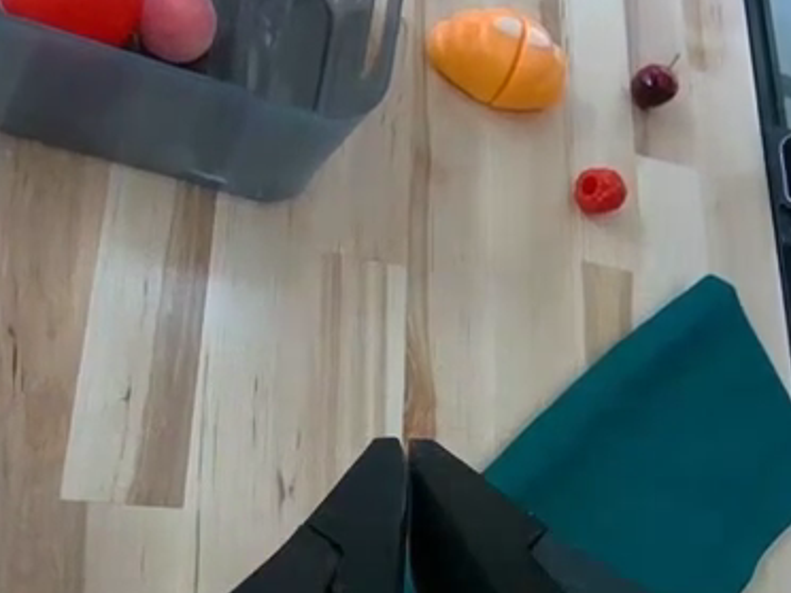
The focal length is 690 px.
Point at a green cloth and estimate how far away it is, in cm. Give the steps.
Location: (662, 468)
Opposite edges: (591, 367), (774, 538)
Span in pixels = √((774 − 591)² + (538 − 367)²) = 250 px
Real span ≈ 12.5 cm
Depth = focal length × real span / span in pixels = 690 × 12.5 / 250 = 34.5 cm
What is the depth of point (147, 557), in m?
0.252
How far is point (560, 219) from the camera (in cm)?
35.1
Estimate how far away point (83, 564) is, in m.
0.245
